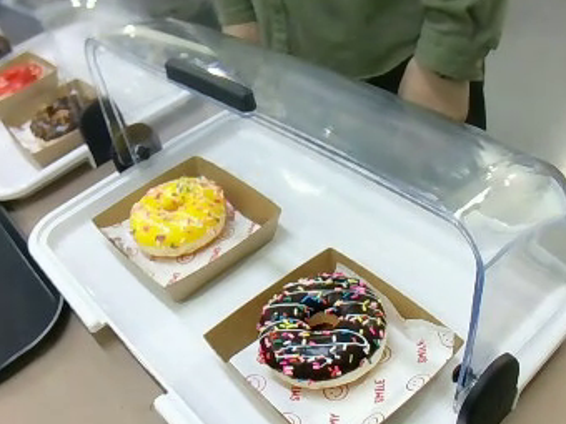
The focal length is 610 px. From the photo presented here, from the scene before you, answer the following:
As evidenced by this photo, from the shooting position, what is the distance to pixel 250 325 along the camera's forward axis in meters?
0.45

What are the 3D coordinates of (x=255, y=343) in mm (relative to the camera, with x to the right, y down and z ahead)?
(-20, 98, 445)

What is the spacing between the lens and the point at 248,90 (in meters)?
0.35

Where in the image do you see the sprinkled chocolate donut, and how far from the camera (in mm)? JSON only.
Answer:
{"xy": [320, 331], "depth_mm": 406}

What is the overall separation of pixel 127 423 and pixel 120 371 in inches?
1.88

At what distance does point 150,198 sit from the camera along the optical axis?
0.54 meters

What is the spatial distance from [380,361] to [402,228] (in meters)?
0.14

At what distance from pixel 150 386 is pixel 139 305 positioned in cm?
8.1

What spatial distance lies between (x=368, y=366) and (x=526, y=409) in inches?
4.54

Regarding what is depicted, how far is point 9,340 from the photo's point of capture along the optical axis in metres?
0.49

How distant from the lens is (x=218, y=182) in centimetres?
57.5

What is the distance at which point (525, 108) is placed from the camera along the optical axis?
2035 mm

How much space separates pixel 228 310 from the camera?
1.599 ft

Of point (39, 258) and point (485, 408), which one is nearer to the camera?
point (485, 408)

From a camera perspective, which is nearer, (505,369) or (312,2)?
(505,369)

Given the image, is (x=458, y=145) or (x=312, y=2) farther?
(x=312, y=2)

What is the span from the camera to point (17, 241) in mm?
596

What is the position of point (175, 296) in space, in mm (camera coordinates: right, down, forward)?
(-88, 69, 489)
